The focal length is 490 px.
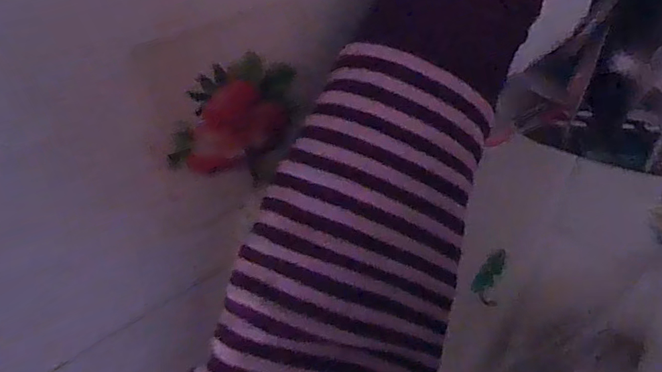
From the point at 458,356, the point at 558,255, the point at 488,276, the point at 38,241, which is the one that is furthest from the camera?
the point at 458,356

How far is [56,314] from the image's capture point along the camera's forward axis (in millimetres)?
212

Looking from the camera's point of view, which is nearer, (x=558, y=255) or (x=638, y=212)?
(x=638, y=212)

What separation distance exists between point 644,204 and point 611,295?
125 millimetres

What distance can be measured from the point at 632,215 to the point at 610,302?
0.386 feet

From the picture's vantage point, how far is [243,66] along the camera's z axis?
0.20 metres

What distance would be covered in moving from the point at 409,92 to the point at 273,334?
9.3cm

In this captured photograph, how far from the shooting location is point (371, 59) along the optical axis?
175 mm

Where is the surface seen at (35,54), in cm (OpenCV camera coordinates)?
(-16.6, -7.4, 27.3)

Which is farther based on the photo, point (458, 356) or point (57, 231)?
point (458, 356)

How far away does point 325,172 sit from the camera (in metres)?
0.17

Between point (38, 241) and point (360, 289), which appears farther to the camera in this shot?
point (38, 241)

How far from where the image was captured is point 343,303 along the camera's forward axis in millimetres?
161

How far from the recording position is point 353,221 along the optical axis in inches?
6.49

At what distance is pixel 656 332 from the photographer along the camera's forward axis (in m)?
0.58

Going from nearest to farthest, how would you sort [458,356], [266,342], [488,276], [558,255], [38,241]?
[266,342] < [38,241] < [488,276] < [558,255] < [458,356]

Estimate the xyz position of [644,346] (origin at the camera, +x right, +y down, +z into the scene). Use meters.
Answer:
(0.377, 0.193, 0.586)

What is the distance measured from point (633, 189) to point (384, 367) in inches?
20.52

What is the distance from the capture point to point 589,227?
618 mm

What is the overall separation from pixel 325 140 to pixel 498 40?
0.307ft

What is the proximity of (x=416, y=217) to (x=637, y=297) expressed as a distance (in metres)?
0.55

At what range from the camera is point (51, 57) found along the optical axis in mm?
280

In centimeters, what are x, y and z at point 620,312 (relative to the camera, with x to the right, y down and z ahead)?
(35.9, 15.7, 60.4)
